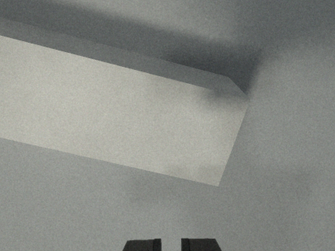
- closer one? the point at (129, 227) / the block seen at (81, 97)
[A] the block seen at (81, 97)
[B] the point at (129, 227)
- A
- Which one is more in the foreground, the point at (73, 36) or the point at (152, 86)?
[A] the point at (152, 86)
[B] the point at (73, 36)
- A
- Estimate depth: the point at (223, 123).
[A] 2.2 cm
[B] 14.6 cm
[C] 7.8 cm
[D] 4.1 cm
- B
- Looking at this photo, what's the depth of the point at (196, 156)?
[A] 15.2 cm
[B] 9.3 cm
- A
- the depth at the point at (134, 94)?
[A] 4.5 cm
[B] 24.5 cm
[C] 7.9 cm
[D] 13.9 cm
- D
- Along the viewing direction, how far away is the point at (56, 204)?
[A] 10.2 cm
[B] 96.7 cm
[C] 45.6 cm
[D] 21.5 cm
- D
- Between the block seen at (81, 97) and the point at (134, 94), what's the distance?
[A] 1.2 cm
[B] 0.7 cm
[C] 2.4 cm
[D] 0.3 cm
- C
